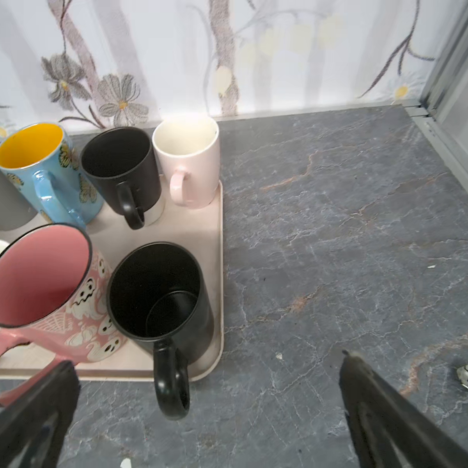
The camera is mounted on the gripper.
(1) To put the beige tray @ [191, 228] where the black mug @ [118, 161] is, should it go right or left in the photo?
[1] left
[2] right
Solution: 1
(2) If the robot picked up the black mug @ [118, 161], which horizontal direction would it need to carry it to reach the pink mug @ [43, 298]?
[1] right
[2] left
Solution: 2
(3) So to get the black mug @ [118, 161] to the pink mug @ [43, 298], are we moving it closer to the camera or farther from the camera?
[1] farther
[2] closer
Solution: 2
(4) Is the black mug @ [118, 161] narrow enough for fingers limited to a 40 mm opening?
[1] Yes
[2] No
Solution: 2
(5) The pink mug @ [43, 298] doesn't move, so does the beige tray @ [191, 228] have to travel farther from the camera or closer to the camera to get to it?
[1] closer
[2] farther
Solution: 1
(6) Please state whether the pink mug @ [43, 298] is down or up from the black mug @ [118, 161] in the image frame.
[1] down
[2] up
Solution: 1
